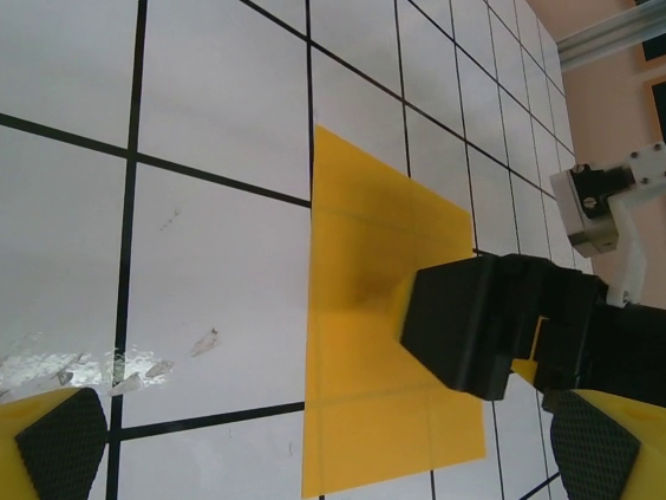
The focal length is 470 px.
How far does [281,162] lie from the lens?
9.28 inches

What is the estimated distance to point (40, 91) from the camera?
15.3 cm

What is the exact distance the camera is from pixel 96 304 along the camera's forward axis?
156 mm

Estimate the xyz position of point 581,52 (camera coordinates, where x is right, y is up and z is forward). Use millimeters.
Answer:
(419, 332, 783)

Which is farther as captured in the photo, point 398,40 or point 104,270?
point 398,40

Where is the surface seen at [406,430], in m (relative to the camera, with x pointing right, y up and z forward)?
(0.044, -0.107, 0.279)

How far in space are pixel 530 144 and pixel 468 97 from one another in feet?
0.554

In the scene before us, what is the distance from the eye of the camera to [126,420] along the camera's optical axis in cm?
15.8

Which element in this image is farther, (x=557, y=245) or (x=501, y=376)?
(x=557, y=245)

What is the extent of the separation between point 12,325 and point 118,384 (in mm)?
39

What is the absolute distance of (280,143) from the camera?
237mm

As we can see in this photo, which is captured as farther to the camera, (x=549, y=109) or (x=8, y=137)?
(x=549, y=109)

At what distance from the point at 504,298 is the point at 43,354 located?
0.177 metres

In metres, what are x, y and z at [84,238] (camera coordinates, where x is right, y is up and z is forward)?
(-0.085, 0.004, 0.157)

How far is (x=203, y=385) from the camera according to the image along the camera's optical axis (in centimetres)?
18.2

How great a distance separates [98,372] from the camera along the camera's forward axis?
154mm

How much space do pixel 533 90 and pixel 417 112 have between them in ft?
1.118

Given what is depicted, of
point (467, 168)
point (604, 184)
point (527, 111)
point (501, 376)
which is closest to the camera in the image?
point (501, 376)

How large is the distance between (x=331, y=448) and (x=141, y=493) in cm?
9.8

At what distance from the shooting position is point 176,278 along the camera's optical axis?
181 mm

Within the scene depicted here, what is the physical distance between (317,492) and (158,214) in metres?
0.145

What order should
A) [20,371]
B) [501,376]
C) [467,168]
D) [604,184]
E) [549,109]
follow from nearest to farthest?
[20,371] → [501,376] → [604,184] → [467,168] → [549,109]

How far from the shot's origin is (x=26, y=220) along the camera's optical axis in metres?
0.144
